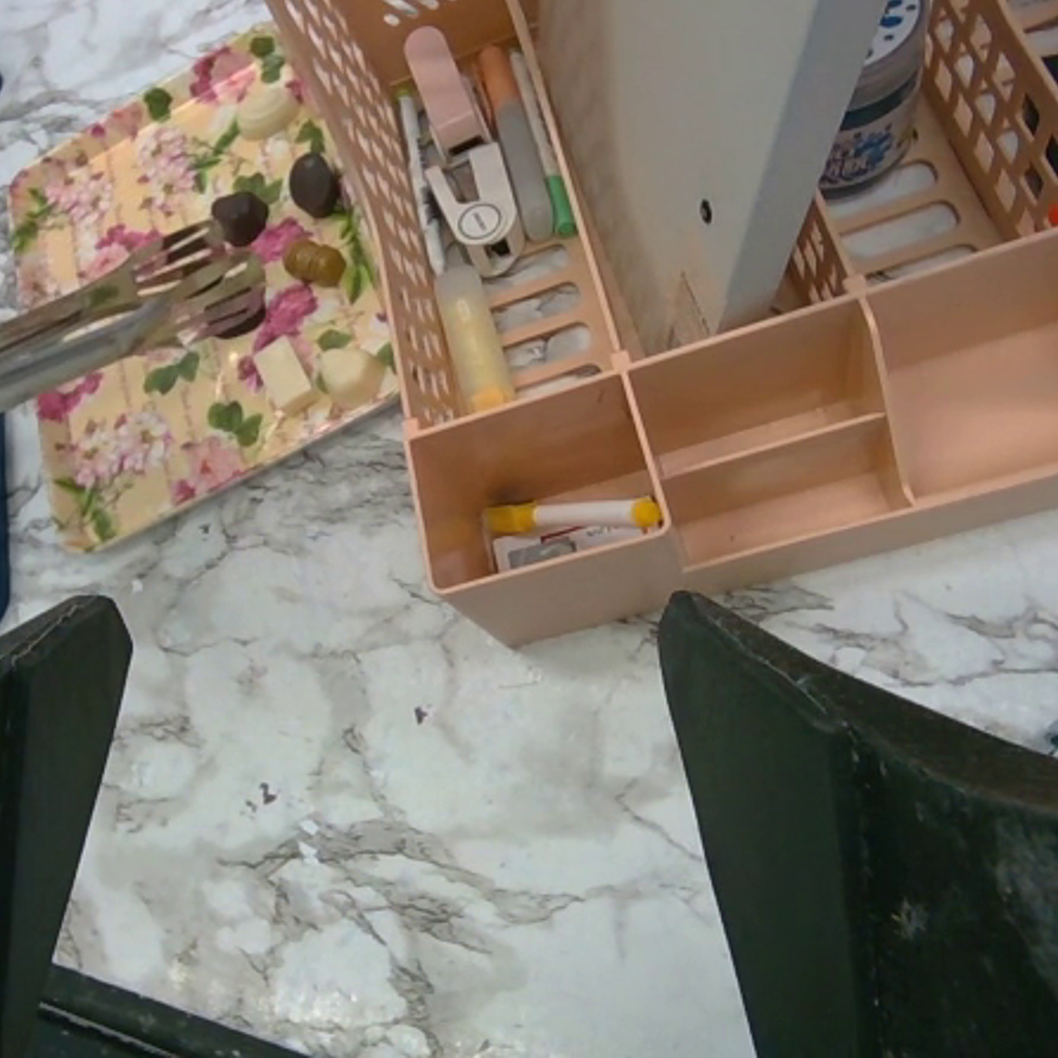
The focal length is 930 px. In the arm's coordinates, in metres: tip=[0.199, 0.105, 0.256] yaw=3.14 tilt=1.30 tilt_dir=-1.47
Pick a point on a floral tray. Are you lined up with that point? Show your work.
Floral tray: pixel (157, 430)
Going straight down, the gripper lands at: (633, 784)
Gap right in the picture ≈ -0.233 m
Gap up in the picture ≈ 0.195 m
Picture right, in the arm's axes = (cos(yaw), sin(yaw)) = (cos(3.14), sin(3.14)) = (-1.000, 0.002)
Picture up, in the arm's axes = (-sin(yaw), cos(yaw)) = (-0.002, -1.000)
Move = gap right × picture right + gap up × picture up = -0.233 × (-1.000, 0.002) + 0.195 × (-0.002, -1.000) = (0.233, -0.195) m
Target = tip + move = (0.199, 0.105) + (0.233, -0.195) = (0.432, -0.090) m
Distance to move = √(0.233² + (-0.195)²) = 0.304 m
Lined up (within 0.02 m)? 0.304 ≥ 0.02, so no
